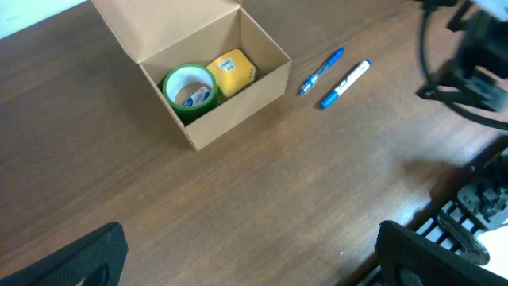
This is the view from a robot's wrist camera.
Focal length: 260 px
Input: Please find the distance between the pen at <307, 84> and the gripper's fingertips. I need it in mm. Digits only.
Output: 420
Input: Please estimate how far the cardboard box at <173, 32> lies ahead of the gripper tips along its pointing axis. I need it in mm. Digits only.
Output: 360
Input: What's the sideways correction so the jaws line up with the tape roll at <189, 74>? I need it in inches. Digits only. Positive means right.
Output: -4.5
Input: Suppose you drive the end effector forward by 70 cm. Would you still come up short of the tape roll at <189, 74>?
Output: no
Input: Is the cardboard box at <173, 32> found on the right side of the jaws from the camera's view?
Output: no
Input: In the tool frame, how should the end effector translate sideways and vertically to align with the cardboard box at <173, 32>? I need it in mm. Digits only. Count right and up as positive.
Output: (-125, 51)
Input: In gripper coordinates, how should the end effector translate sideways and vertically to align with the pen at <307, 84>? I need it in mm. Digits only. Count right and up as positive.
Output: (99, -40)
